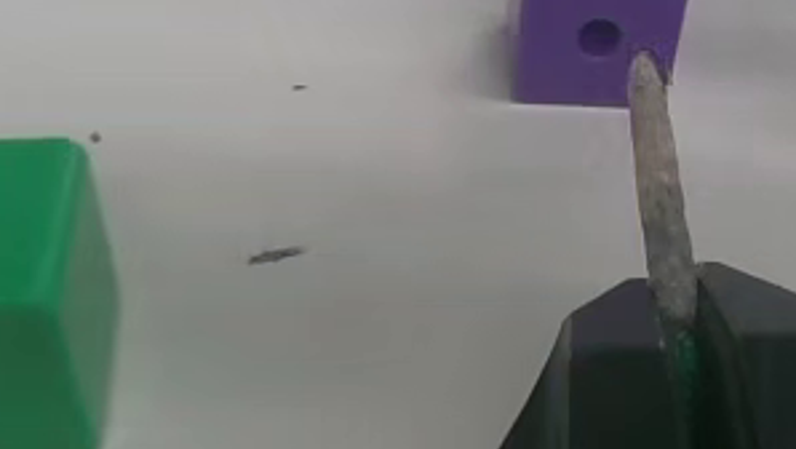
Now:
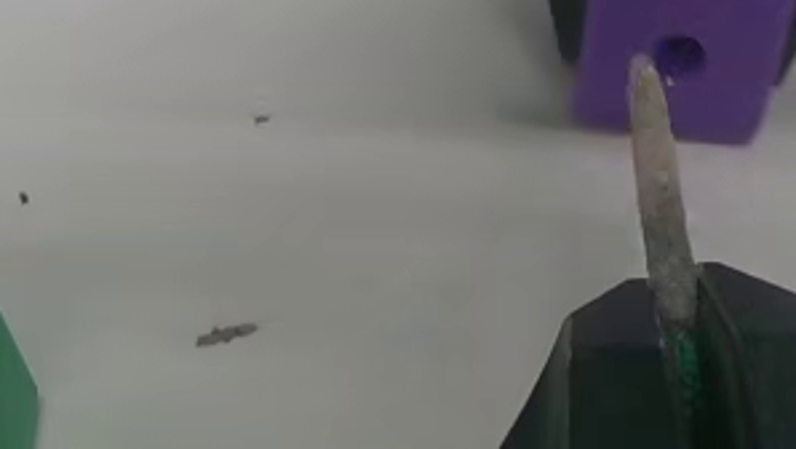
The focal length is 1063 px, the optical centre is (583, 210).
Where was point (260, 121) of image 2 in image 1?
[297, 88]
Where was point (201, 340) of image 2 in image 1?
[253, 259]
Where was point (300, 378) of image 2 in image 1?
[338, 291]
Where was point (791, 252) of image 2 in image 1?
[751, 216]
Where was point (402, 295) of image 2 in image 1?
[423, 232]
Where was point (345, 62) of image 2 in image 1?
[370, 47]
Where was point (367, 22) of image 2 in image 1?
[388, 16]
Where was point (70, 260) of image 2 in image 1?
[137, 191]
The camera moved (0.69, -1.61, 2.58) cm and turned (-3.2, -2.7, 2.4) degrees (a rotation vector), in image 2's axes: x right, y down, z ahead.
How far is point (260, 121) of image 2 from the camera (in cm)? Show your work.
Match in image 1: (297, 88)
Lens distortion: small
With the camera's turn undone = (297, 88) rotated by (3.2, 2.7, -2.4) degrees = (342, 40)
Shift in x = 342 - 260 = 82 px
Pixels from centre = 342 - 583 = -241 px
Depth = (focal length * move right - pixels from centre * move ahead) / shift = (1063 * 0.69 - (-241) * 2.58) / 82 = (733.47 - (-621.78)) / 82 = 1355.25 / 82 = 16.5 cm
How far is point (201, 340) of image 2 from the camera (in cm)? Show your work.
Match in image 1: (253, 259)
Lens distortion: small
With the camera's turn undone = (253, 259) rotated by (3.2, 2.7, -2.4) degrees = (309, 212)
Shift in y = 212 - 340 = -128 px
Pixels from centre = 212 - 210 = 2 px
Depth = (focal length * move down - pixels from centre * move ahead) / shift = (1063 * (-1.61) - 2 * 2.58) / (-128) = (-1711.43 - 5.16) / (-128) = -1716.59 / (-128) = 13.4 cm
